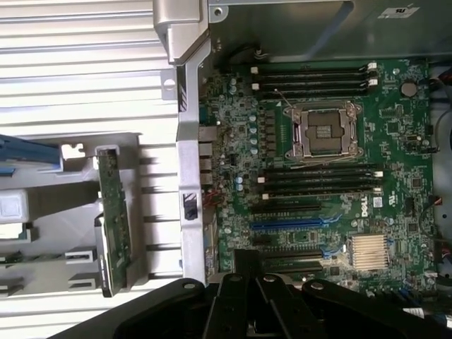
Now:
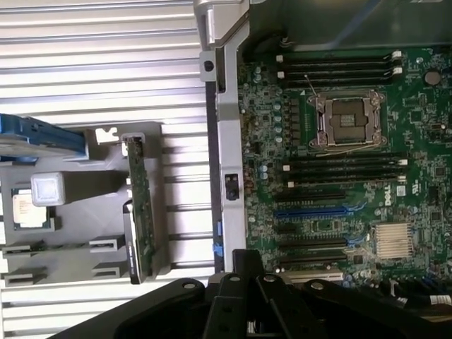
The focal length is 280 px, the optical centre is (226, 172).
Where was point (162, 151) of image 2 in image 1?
[140, 162]
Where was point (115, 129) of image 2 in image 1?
[81, 145]
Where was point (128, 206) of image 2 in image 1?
[100, 219]
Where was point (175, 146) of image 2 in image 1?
[153, 157]
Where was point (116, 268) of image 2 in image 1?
[91, 279]
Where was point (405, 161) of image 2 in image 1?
[381, 173]
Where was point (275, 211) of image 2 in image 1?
[251, 222]
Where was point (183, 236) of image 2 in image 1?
[162, 246]
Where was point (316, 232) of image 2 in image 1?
[292, 244]
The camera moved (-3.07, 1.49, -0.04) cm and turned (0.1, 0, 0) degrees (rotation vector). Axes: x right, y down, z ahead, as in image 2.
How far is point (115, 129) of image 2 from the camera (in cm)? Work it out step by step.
Match in image 1: (81, 145)
Lens distortion: small
With the camera's turn undone = (81, 145) rotated by (-0.1, 0, 0) degrees = (81, 145)
Shift in x = 81 - 115 = -34 px
Pixels from centre = 81 - 226 = -145 px
Depth = (focal length * move right - pixels from centre * move ahead) / shift = (280 * (-3.07) - (-145) * (-0.04)) / (-34) = (-859.6 - 5.8) / (-34) = -865.4 / (-34) = 25.5 cm
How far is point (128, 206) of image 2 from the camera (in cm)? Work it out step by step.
Match in image 1: (100, 219)
Lens distortion: small
With the camera's turn undone = (100, 219) rotated by (-0.1, 0, 0) degrees = (100, 220)
Shift in x = 100 - 128 = -28 px
Pixels from centre = 100 - 226 = -126 px
Depth = (focal length * move right - pixels from centre * move ahead) / shift = (280 * (-3.07) - (-126) * (-0.04)) / (-28) = (-859.6 - 5.04) / (-28) = -864.64 / (-28) = 30.9 cm
